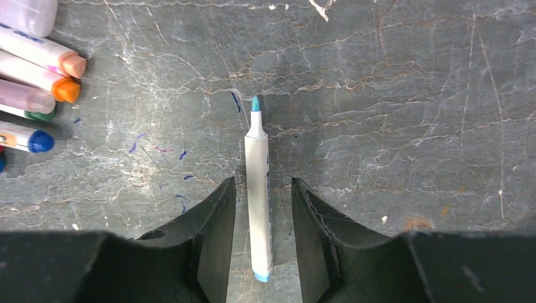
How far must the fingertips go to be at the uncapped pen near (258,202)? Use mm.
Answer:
15 mm.
